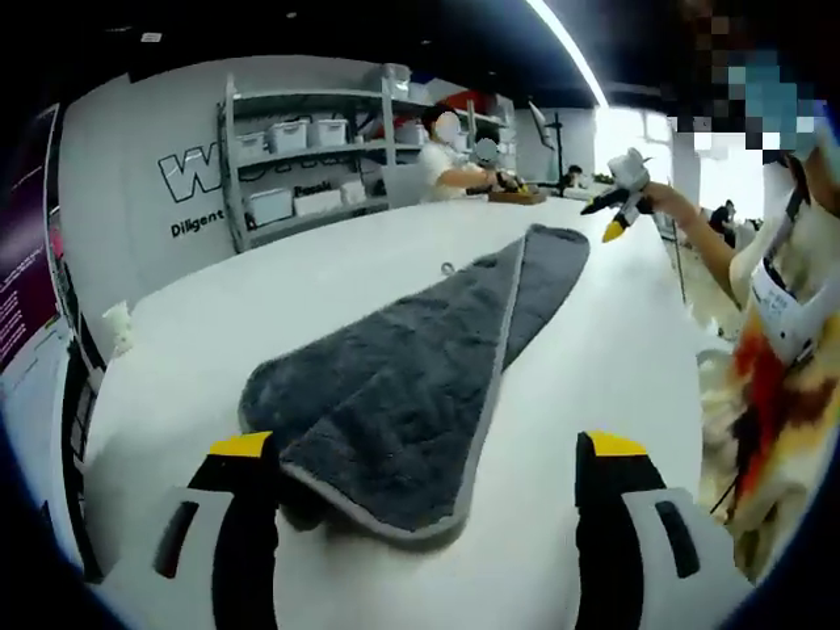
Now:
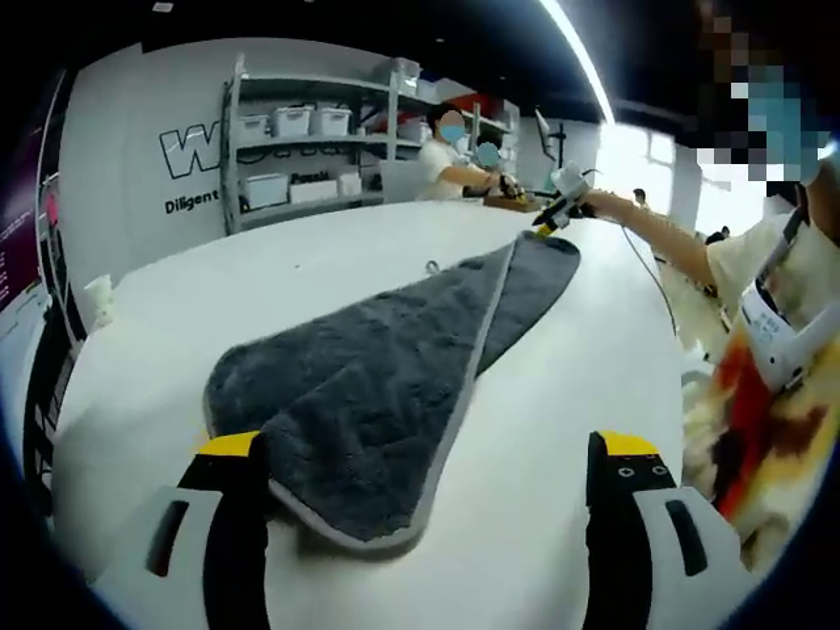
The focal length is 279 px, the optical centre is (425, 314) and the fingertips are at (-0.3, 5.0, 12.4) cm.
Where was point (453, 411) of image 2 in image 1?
[483, 406]
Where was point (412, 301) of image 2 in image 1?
[435, 303]
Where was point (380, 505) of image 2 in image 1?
[423, 498]
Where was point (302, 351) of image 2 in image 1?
[331, 361]
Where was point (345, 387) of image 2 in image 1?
[380, 392]
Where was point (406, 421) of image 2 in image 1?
[441, 419]
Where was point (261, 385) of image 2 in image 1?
[296, 396]
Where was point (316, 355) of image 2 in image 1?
[347, 363]
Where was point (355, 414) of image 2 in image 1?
[392, 415]
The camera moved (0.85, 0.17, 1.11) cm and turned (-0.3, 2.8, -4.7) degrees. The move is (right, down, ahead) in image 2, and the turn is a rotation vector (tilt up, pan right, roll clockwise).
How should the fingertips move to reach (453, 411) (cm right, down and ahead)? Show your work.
Match in image 1: (483, 406)
Lens distortion: small
Corrected for the turn = (483, 406) rotated by (0.3, -2.8, 4.7) degrees = (461, 407)
Shift in x = 461 − 453 = 8 px, too small to triangulate
Estimated depth ≈ 18.8 cm
Right of the camera ≈ 2.0 cm
Down from the camera ≈ 6.8 cm
Offset = (right, down, depth) − fingertips = (2.0, 6.8, 18.8) − (-0.3, 5.0, 12.4) = (2.3, 1.8, 6.4) cm
Between the fingers? no
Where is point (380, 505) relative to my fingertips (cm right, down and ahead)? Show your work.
Match in image 1: (423, 498)
Lens distortion: too large to triangulate
Estimated depth ≈ 12.4 cm
Right of the camera ≈ -2.4 cm
Down from the camera ≈ 10.4 cm
Offset = (right, down, depth) − fingertips = (-2.4, 10.4, 12.4) − (-0.3, 5.0, 12.4) = (-2.1, 5.4, 0.0) cm
Between the fingers? no
